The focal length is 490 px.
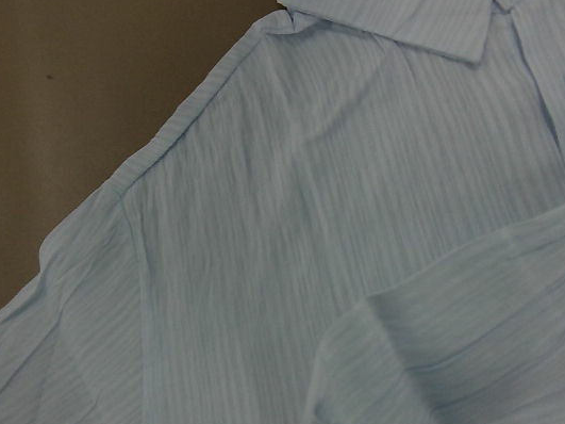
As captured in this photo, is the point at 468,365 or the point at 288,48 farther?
the point at 288,48

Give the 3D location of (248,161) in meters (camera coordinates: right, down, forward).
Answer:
(-0.020, -0.029, 0.284)

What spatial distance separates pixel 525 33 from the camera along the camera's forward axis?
0.243m

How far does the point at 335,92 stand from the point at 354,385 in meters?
0.153

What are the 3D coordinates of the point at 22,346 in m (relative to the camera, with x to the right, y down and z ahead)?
(-0.169, 0.088, 0.318)

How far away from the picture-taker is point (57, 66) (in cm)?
34.6

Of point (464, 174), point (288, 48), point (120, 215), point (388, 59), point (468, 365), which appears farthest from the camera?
point (120, 215)

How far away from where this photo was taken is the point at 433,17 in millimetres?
260

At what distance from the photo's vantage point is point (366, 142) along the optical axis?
0.862 feet

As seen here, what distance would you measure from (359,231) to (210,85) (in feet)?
0.424

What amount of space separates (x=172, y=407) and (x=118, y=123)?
180mm

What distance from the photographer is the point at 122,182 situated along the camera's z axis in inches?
12.26

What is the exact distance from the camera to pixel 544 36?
0.789 ft

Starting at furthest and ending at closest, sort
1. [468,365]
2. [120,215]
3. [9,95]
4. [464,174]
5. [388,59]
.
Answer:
[9,95], [120,215], [388,59], [464,174], [468,365]

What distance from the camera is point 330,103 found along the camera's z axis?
27.2 cm

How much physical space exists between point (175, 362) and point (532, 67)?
243 mm

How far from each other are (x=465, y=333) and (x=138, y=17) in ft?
0.914

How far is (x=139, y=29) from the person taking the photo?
0.326 meters

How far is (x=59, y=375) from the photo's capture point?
0.305m

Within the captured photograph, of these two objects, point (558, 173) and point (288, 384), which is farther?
point (288, 384)

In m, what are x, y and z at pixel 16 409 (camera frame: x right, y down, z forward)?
(-0.170, 0.126, 0.312)

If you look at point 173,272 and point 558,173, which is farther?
point 173,272

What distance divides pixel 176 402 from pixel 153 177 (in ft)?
0.435
